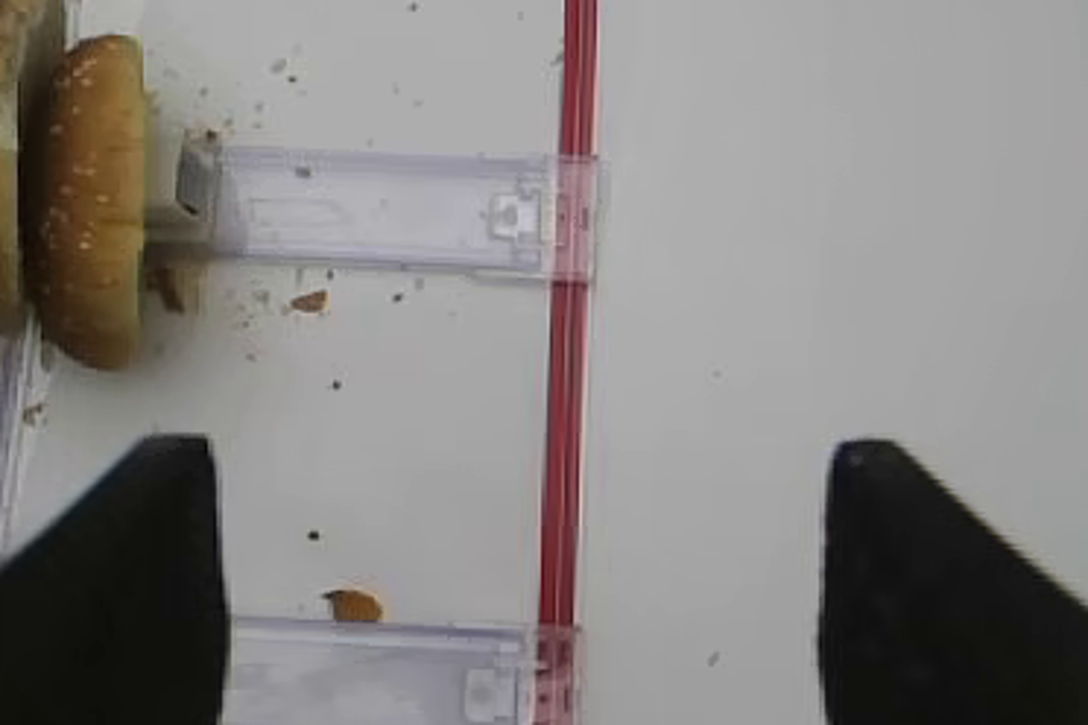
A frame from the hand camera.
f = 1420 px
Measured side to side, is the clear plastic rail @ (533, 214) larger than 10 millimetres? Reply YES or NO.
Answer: YES.
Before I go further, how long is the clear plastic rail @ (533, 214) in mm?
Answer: Approximately 122 millimetres.
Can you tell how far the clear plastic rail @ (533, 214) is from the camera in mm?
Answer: Approximately 433 millimetres.
